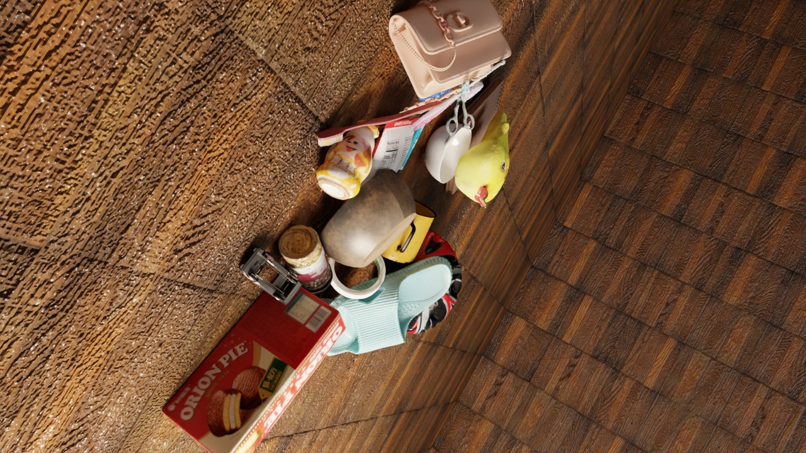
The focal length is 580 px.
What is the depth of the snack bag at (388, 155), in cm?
88.2
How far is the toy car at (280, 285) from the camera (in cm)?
75.8
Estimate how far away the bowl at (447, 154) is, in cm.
107.3
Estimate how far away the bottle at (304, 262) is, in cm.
81.4
